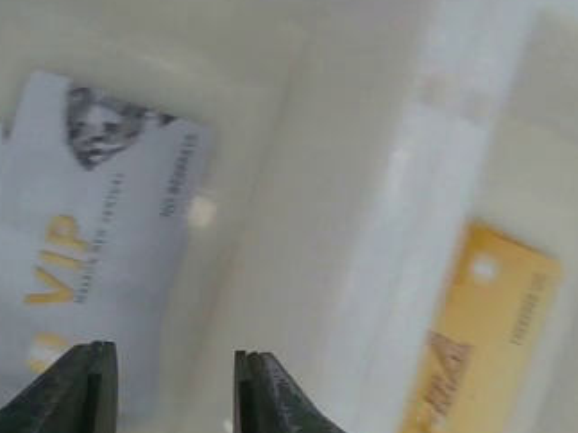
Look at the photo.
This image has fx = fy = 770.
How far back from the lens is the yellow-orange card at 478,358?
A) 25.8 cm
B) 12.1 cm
A) 25.8 cm
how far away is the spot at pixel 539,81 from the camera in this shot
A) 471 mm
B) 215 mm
B) 215 mm
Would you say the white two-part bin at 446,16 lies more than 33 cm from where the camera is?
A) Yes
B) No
B) No
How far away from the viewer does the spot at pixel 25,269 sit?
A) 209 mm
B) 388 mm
A) 209 mm
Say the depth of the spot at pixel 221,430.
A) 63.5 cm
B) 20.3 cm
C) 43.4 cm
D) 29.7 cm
B) 20.3 cm
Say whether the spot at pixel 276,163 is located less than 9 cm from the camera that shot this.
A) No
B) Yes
A) No
